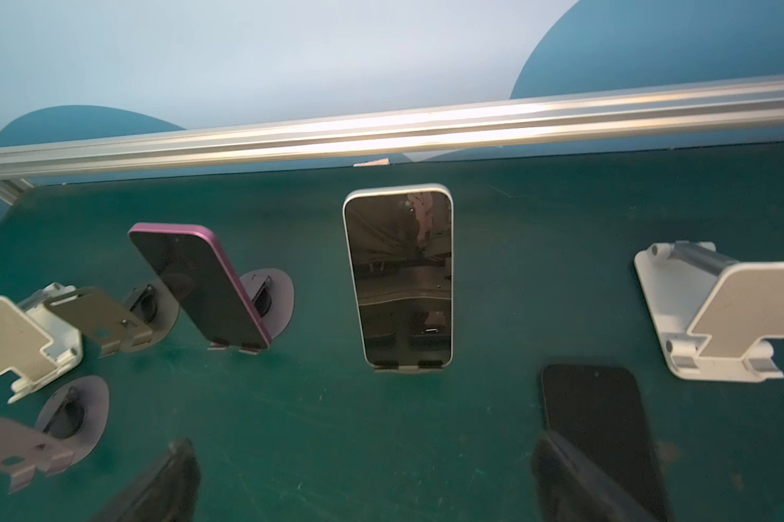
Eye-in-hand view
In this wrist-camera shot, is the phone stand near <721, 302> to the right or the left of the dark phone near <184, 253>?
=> Right.
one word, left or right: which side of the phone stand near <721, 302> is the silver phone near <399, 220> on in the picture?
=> Left.
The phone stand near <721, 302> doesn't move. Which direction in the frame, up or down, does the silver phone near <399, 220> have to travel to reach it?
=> Down.
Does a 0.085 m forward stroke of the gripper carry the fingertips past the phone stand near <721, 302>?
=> No.
